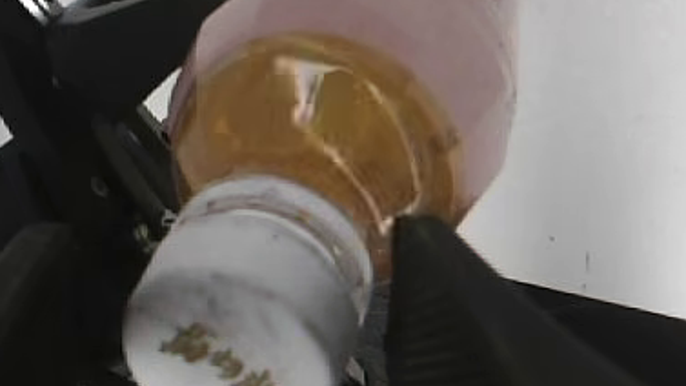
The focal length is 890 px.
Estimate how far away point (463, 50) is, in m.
0.143
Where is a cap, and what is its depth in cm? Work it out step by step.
Location: (246, 310)
Opposite edges: (148, 269), (351, 350)
Span in the image = sqrt((351 - 148)**2 + (350 - 269)**2) = 219 px
True span ~ 2.6 cm
Depth = focal length * true span / span in the image = 890 * 2.6 / 219 = 10.6 cm
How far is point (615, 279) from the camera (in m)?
0.321
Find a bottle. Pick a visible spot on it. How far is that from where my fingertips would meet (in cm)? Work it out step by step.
Where the fingertips would meet: pixel (232, 287), depth ~ 12.1 cm
Bottle: pixel (343, 101), depth ~ 13.1 cm
Ahead = object depth - fingertip depth = 13.1 - 12.1 = 1.0 cm
Right of the fingertips ~ 1.6 cm
Down from the fingertips ~ -2.5 cm
Straight-line distance = sqrt(ahead**2 + right**2 + down**2) = sqrt(1.0**2 + 1.6**2 + (-2.5)**2) = 3.1 cm
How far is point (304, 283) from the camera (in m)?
0.106
